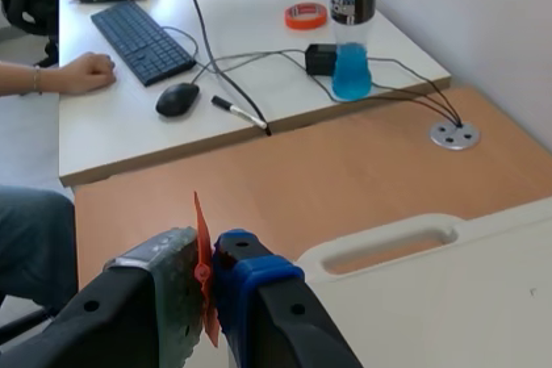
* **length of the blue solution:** 8.9cm
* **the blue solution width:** 5.7cm
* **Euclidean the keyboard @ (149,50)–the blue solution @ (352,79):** 44.8cm
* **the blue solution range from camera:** 86.9cm
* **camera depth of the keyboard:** 106.1cm
